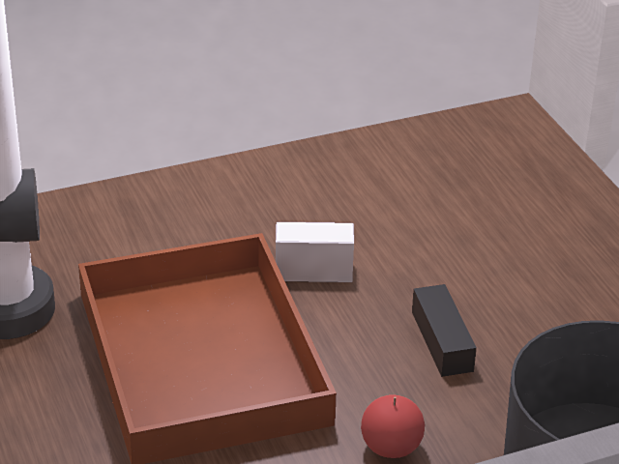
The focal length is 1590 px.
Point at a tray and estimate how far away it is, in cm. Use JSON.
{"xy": [203, 349], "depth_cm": 175.7}
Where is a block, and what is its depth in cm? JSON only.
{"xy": [443, 331], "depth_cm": 174.0}
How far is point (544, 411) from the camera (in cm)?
168.7
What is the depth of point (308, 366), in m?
1.718
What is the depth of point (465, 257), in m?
1.903
